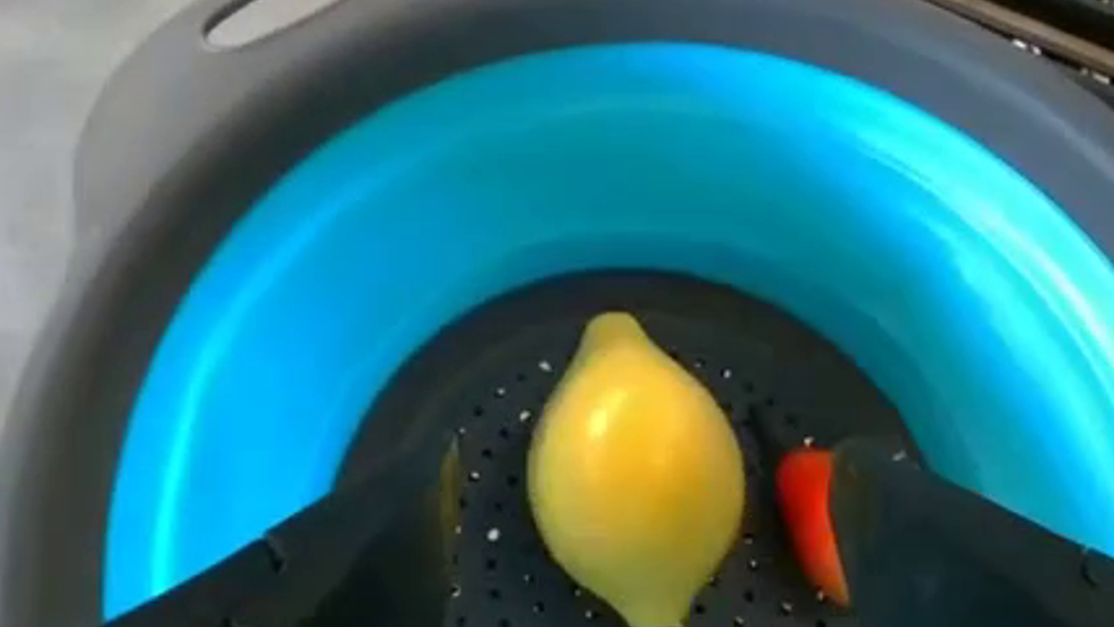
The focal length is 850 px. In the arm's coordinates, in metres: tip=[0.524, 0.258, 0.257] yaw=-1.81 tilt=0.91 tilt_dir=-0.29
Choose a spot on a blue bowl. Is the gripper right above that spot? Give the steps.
Blue bowl: pixel (256, 362)
Where the gripper would land: (604, 612)
Error right in the picture ≈ -0.066 m
Error up in the picture ≈ 0.037 m
Picture right, in the arm's axes = (cos(yaw), sin(yaw)) = (cos(-1.81), sin(-1.81)) = (-0.237, -0.972)
Picture up, in the arm's axes = (-sin(yaw), cos(yaw)) = (0.972, -0.237)
Move = error right × picture right + error up × picture up = -0.066 × (-0.237, -0.972) + 0.037 × (0.972, -0.237) = (0.052, 0.055) m
New position = tip + move = (0.524, 0.258) + (0.052, 0.055) = (0.576, 0.313) m
Length of the move = √(0.052² + 0.055²) = 0.076 m
Lined up (within 0.02 m)? 0.076 ≥ 0.02, so no
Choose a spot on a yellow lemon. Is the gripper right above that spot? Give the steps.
Yellow lemon: pixel (633, 474)
Where the gripper would land: (604, 612)
Error right in the picture ≈ 0.004 m
Error up in the picture ≈ 0.019 m
Picture right, in the arm's axes = (cos(yaw), sin(yaw)) = (cos(-1.81), sin(-1.81)) = (-0.237, -0.972)
Picture up, in the arm's axes = (-sin(yaw), cos(yaw)) = (0.972, -0.237)
Move = error right × picture right + error up × picture up = 0.004 × (-0.237, -0.972) + 0.019 × (0.972, -0.237) = (0.018, -0.008) m
New position = tip + move = (0.524, 0.258) + (0.018, -0.008) = (0.542, 0.250) m
Length of the move = √(0.018² + (-0.008)²) = 0.01970 m
Lined up (within 0.02 m)? 0.01970 < 0.02, so yes
